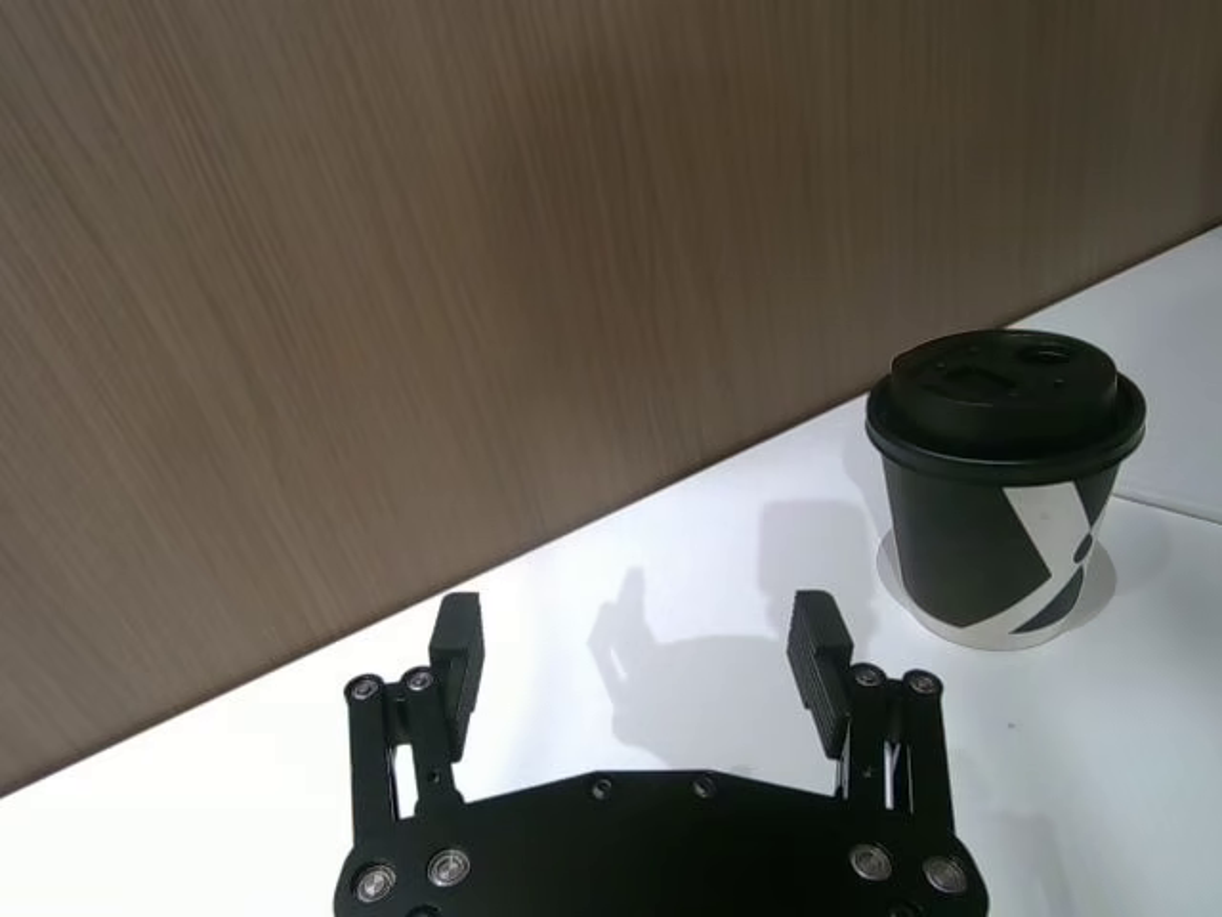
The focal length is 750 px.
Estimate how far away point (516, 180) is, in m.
0.335
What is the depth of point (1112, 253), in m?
0.552
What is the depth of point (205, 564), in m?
0.344
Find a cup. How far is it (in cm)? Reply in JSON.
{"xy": [1003, 501], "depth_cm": 23.8}
